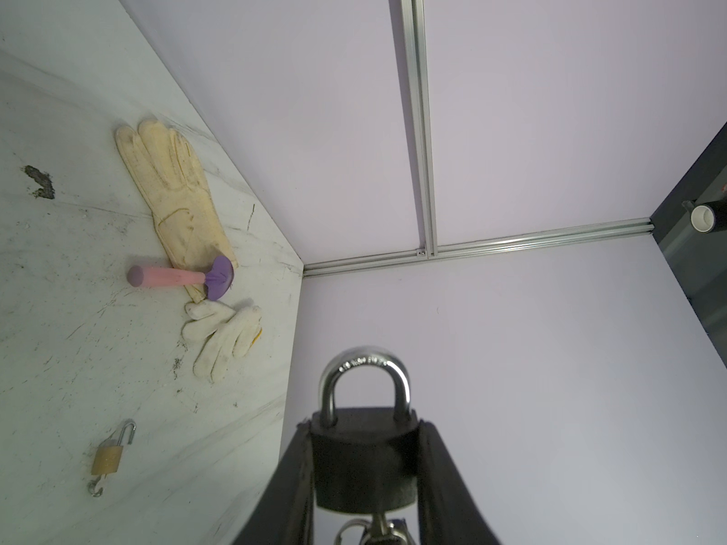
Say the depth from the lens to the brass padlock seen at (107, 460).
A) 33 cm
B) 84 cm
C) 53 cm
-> A
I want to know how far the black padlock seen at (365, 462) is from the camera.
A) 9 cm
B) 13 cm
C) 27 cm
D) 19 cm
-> A
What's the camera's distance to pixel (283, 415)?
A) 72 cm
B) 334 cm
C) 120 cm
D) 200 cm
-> A
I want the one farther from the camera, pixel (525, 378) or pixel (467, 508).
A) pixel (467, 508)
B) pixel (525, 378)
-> B
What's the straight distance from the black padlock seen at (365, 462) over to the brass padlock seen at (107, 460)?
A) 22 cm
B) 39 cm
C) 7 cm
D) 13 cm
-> B
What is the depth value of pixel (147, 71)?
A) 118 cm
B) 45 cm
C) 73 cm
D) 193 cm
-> B
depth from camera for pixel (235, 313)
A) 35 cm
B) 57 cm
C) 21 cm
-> B
